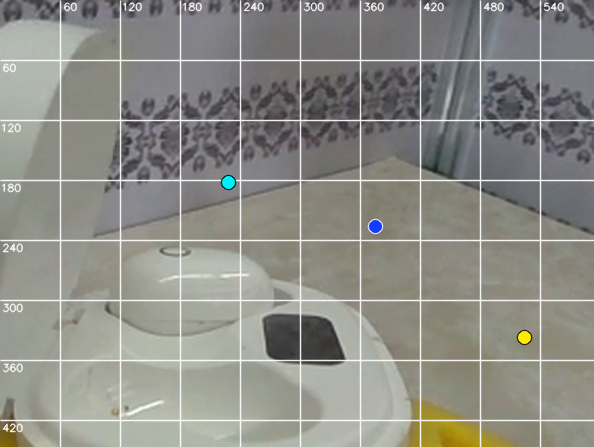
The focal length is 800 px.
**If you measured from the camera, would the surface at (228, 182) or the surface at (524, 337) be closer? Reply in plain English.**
Of the surface at (228, 182) and the surface at (524, 337), the lower depth value goes to the surface at (524, 337).

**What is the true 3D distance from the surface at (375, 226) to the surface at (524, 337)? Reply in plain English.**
Measured in 3D, the distance from the surface at (375, 226) to the surface at (524, 337) is 17.8 centimetres.

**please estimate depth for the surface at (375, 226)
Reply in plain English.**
The surface at (375, 226) appears at a camera distance of 70.6 centimetres.

